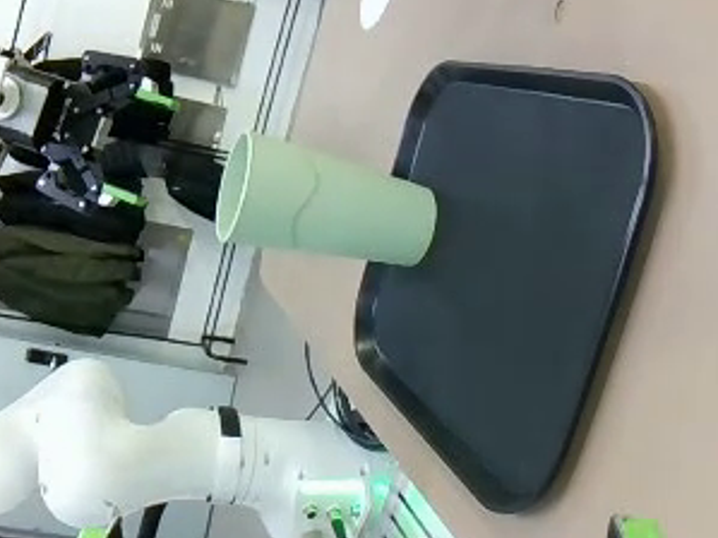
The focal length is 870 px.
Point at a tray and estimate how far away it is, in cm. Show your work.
Position in the image: (481, 339)
Opposite edges: (447, 465), (553, 73)
Size in pixels = sqrt((553 - 447)**2 + (465 - 73)**2) = 406 px
True size ~ 26.5 cm
Depth = focal length * true size / size in pixels = 870 * 26.5 / 406 = 56.8 cm
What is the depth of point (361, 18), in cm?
94.1
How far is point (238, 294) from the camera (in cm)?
450.6
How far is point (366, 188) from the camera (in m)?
0.649
